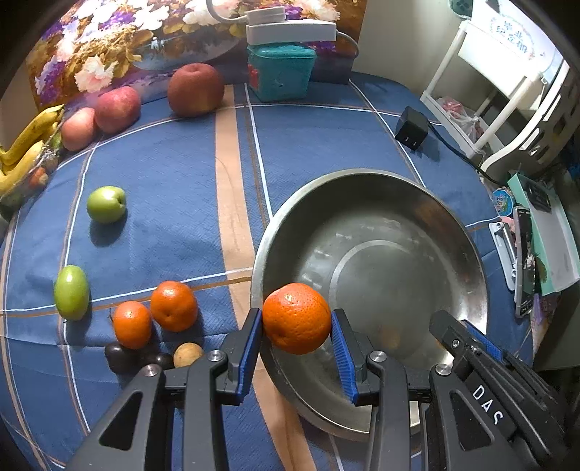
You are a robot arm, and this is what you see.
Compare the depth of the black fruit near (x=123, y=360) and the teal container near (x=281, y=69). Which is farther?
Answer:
It's the teal container.
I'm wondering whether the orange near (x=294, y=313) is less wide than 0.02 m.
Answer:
no
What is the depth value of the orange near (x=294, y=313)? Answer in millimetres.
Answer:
The orange near (x=294, y=313) sits about 103 mm away.
